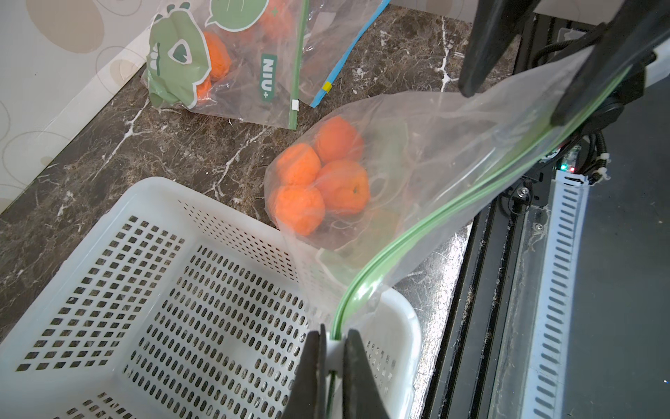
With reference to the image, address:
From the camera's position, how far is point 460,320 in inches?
11.72

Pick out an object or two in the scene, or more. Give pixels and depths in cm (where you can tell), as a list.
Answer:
- zip-top bag [416,152]
- worktop [180,145]: 42.1 cm
- white basket [155,183]: 27.1 cm

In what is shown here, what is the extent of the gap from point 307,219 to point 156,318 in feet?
0.81

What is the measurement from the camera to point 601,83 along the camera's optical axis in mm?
92

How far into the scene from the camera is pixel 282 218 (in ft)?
0.91

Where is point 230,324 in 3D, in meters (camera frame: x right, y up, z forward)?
(-0.132, -0.141, 0.305)

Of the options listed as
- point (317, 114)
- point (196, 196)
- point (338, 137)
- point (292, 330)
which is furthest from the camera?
point (317, 114)

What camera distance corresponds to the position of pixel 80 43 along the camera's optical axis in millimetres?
446

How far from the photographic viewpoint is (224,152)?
1.345ft

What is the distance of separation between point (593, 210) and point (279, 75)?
19.42 inches

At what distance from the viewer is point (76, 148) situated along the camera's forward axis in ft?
1.43

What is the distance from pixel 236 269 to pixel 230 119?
0.857 ft

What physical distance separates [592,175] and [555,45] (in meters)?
0.22

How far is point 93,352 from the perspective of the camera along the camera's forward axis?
0.910 ft

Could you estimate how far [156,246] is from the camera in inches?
12.11

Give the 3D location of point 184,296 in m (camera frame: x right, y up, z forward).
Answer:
(-0.204, -0.114, 0.324)

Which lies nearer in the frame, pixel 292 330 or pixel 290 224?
pixel 290 224
